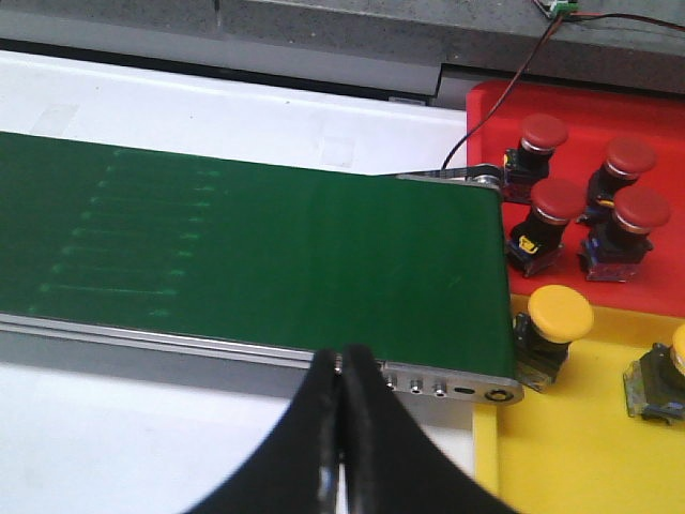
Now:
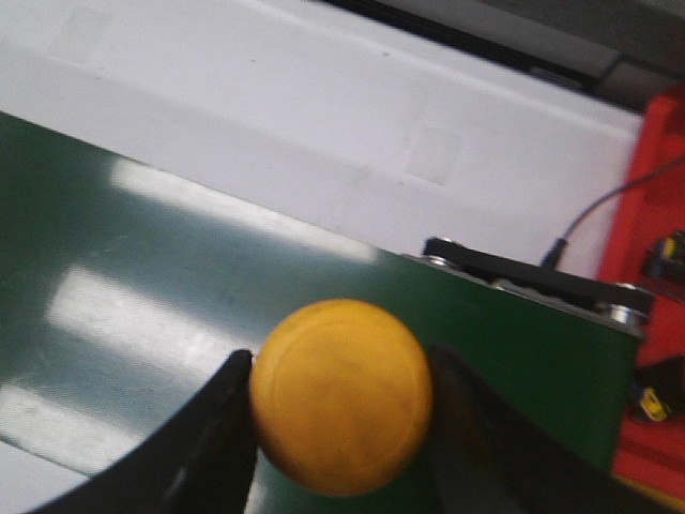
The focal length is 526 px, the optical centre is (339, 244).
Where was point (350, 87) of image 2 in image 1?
[267, 123]
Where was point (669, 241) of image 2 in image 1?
[504, 155]
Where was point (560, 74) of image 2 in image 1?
[409, 98]
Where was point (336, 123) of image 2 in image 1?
[262, 144]
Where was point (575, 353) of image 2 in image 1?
[456, 202]
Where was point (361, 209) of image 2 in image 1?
hidden
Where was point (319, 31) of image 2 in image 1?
[237, 96]
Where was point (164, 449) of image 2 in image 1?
on the gripper
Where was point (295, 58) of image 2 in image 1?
[223, 113]
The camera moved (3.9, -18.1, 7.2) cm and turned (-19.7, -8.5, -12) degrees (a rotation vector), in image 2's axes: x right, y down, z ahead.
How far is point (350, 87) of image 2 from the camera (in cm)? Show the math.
Same point in image 1: (267, 123)
Lens distortion: small
With the camera's turn undone = (267, 123) rotated by (19.7, 8.5, 12) degrees = (392, -97)
Disparity in y = -97 − 87 = -184 px
Pixels from centre = -97 − 244 = -341 px
Depth = (focal length × move down − pixels from centre × move ahead) / disparity = (526 × (-18.1) − (-341) × 7.2) / (-184) = (-9520.6 − (-2455.2)) / (-184) = -7065.4 / (-184) = 38.4 cm
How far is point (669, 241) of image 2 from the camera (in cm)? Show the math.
Same point in image 1: (504, 155)
Lens distortion: small
With the camera's turn undone = (504, 155) rotated by (19.7, 8.5, 12) degrees = (661, -8)
Disparity in y = -8 − 241 = -249 px
Pixels from centre = -8 − 244 = -252 px
Depth = (focal length × move down − pixels from centre × move ahead) / disparity = (526 × (-18.1) − (-252) × 7.2) / (-249) = (-9520.6 − (-1814.4)) / (-249) = -7706.2 / (-249) = 30.9 cm
